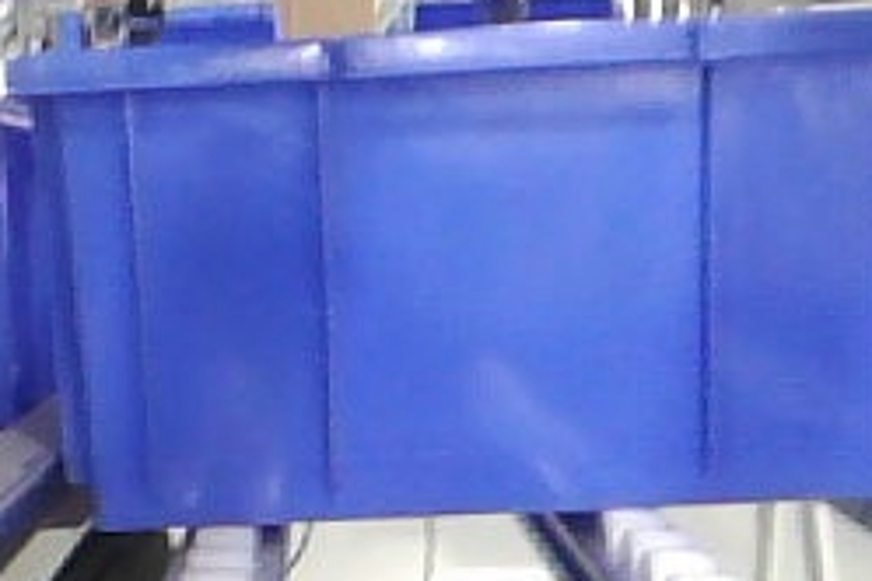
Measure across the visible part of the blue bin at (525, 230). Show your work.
Actual size ≈ 17.7 cm
Edge pixels: (517, 24), (538, 510)
Apparent size = √((538 - 517)² + (510 - 24)²) = 486 px
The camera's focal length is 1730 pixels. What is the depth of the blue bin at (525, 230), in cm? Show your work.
Depth = focal length · actual size / apparent size = 1730 · 17.7 / 486 = 63.0 cm
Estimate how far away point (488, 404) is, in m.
0.64
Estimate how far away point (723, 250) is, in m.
0.62
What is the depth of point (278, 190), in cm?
62.1
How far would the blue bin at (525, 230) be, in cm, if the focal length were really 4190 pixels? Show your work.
Depth = focal length · actual size / apparent size = 4190 · 17.7 / 486 = 152.6 cm
